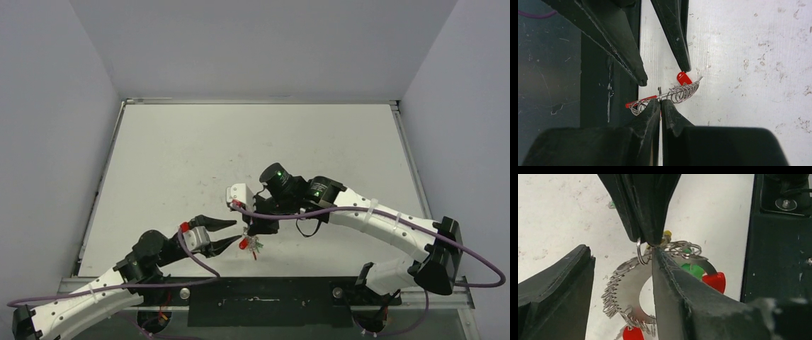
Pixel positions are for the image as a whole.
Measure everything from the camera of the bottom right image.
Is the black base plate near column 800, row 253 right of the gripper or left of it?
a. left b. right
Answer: b.
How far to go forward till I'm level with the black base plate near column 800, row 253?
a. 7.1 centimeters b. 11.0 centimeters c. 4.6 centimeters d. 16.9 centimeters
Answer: b.
